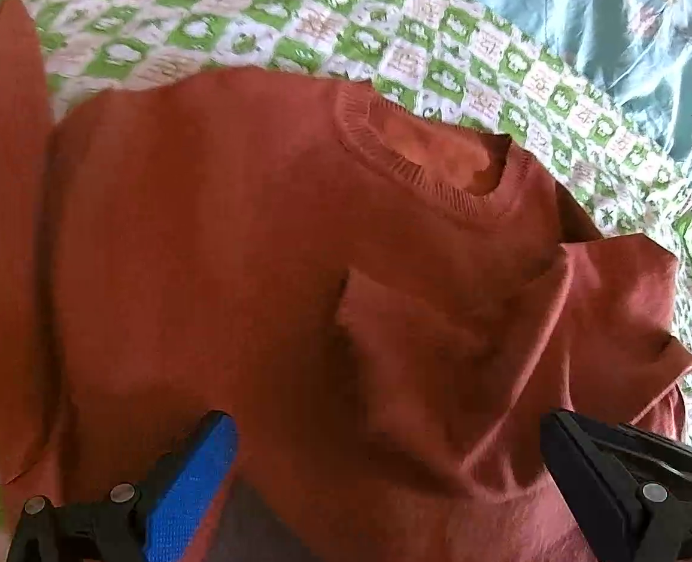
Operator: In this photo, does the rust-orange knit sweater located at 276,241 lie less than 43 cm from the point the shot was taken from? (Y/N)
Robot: Y
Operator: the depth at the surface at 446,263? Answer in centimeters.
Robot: Approx. 21.1 cm
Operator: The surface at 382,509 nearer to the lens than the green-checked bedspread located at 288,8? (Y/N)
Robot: Y
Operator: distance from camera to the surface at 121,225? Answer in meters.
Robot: Approx. 0.131 m
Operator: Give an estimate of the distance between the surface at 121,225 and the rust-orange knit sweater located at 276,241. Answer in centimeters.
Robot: Approx. 7.2 cm
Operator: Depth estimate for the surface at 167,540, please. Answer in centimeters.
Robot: Approx. 6.3 cm
